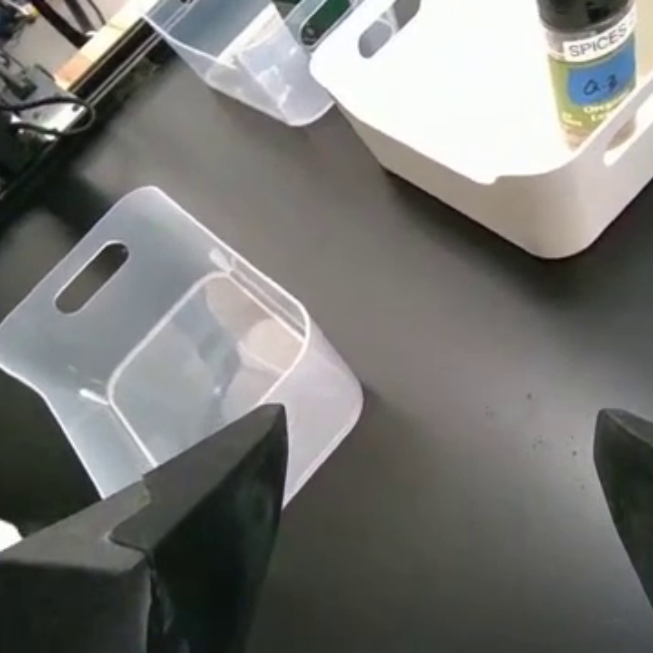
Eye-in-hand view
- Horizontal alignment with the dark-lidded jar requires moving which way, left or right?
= right
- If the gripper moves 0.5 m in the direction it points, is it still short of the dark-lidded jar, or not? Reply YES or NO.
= NO.
